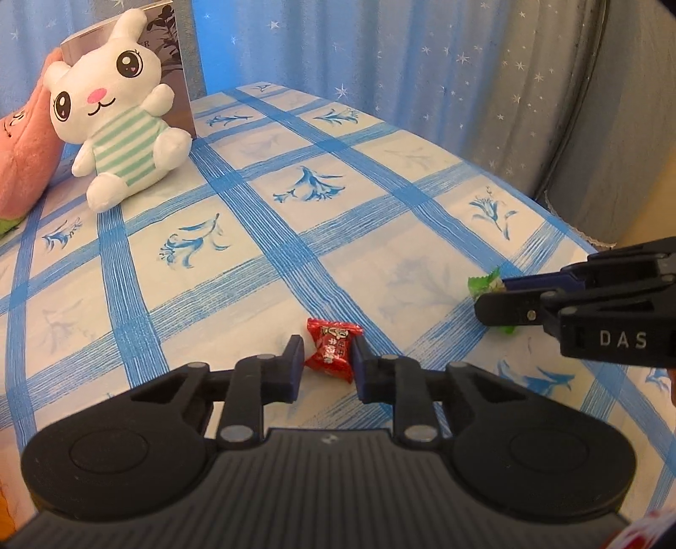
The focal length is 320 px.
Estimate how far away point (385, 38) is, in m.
0.50
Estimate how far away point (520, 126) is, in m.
0.83
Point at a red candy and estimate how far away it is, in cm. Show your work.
Location: (332, 338)
Opposite edges: (324, 372), (336, 322)
Apparent size = √((336 − 324)² + (372 − 322)²) = 51 px
Actual size ≈ 2.7 cm
Depth = focal length × actual size / apparent size = 320 × 2.7 / 51 = 16.9 cm
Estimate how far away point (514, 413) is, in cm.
6.0
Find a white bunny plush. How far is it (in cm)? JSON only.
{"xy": [109, 101], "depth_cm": 19.5}
